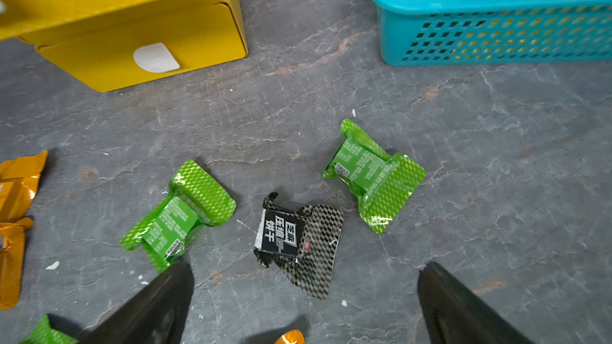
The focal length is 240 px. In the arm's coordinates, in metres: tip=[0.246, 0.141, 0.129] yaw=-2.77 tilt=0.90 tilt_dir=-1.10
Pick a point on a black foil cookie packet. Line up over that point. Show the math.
Black foil cookie packet: at (295, 240)
Spot straight below the gripper: (323, 265)
Gap right in the image: about -0.022 m
Gap up in the image: about 0.017 m
Image right, in the arm's axes = (cos(yaw), sin(yaw)) = (cos(-2.77), sin(-2.77)) = (-0.932, -0.363)
Image up, in the arm's axes = (-sin(yaw), cos(yaw)) = (0.363, -0.932)
Move = gap right * image right + gap up * image up = -0.022 * (-0.932, -0.363) + 0.017 * (0.363, -0.932) = (0.027, -0.008) m
New position = tip + move = (0.246, 0.141) + (0.027, -0.008) = (0.273, 0.133) m
Distance to move = sqrt(0.027^2 + (-0.008)^2) = 0.028 m
Already lined up (within 0.02 m)? 0.028 >= 0.02, so no
